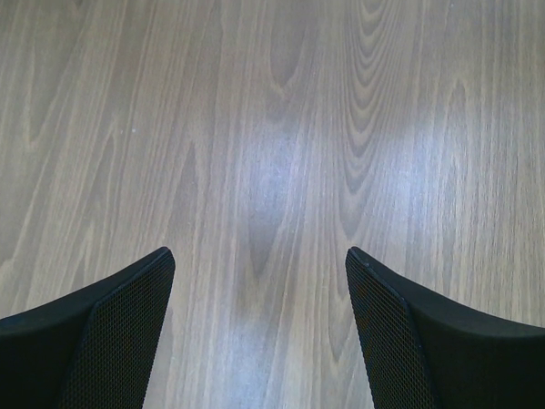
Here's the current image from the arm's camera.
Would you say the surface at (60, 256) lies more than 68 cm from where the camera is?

No.

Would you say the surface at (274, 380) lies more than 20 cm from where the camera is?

Yes.

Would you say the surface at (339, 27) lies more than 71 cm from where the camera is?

No.

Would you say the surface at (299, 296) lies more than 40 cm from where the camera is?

No.

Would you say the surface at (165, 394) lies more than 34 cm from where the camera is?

No.

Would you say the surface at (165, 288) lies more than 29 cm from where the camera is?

No.

